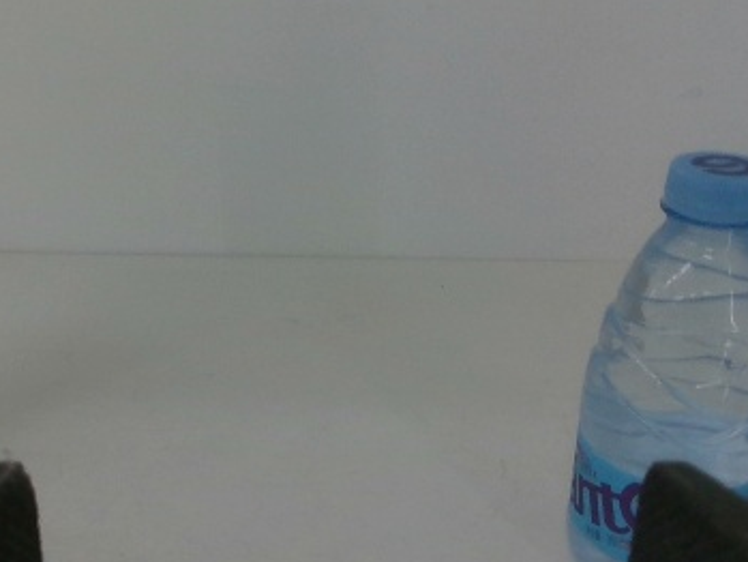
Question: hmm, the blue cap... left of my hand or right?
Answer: right

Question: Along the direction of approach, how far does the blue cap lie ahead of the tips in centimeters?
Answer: 18.3 cm

